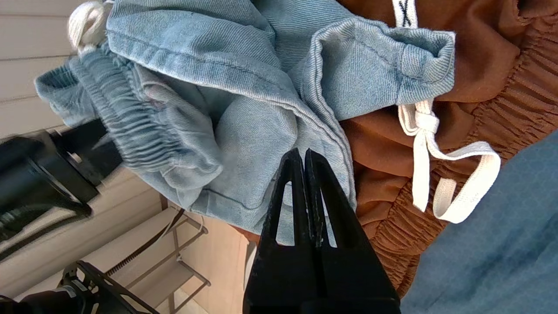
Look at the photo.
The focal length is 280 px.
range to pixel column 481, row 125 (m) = 0.163
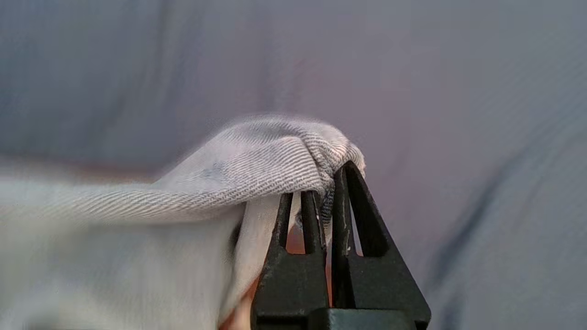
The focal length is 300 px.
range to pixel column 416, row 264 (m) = 0.251
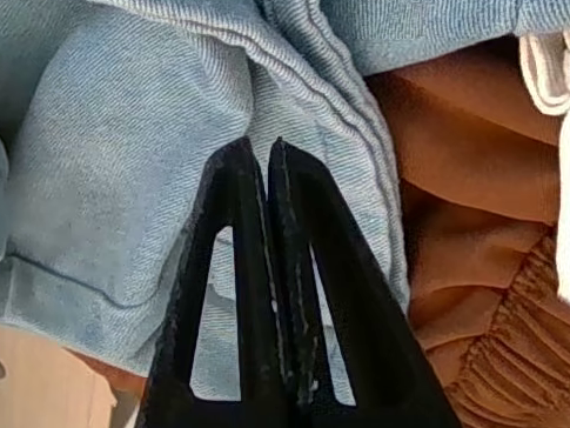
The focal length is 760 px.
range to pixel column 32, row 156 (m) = 0.243
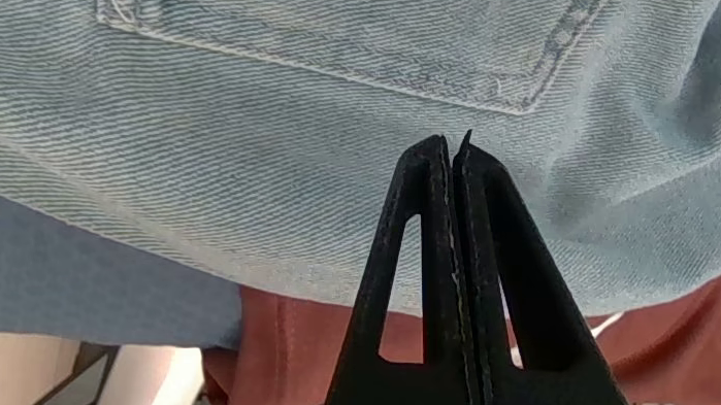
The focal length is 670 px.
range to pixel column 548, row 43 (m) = 0.171
